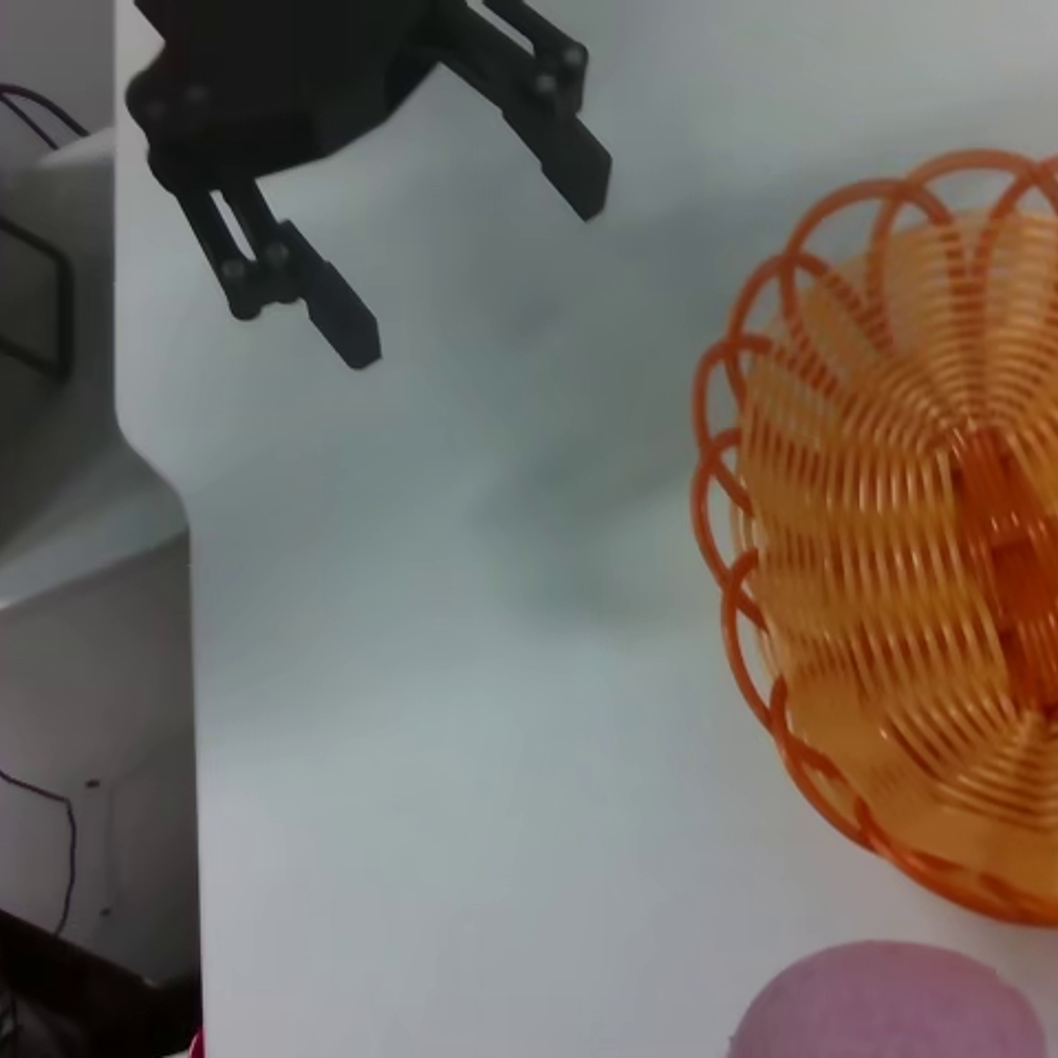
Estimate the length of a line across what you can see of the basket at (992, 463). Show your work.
Actual size ~ 16.7 cm
Edge pixels: (985, 150), (985, 911)
Size in the image = 911 - 150 = 761 px
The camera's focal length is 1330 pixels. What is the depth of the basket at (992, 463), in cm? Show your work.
Depth = focal length * actual size / size in the image = 1330 * 16.7 / 761 = 29.2 cm
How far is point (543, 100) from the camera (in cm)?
31.5
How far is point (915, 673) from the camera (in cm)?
28.9
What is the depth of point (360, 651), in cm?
34.9
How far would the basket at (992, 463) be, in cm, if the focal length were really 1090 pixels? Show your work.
Depth = focal length * actual size / size in the image = 1090 * 16.7 / 761 = 23.9 cm
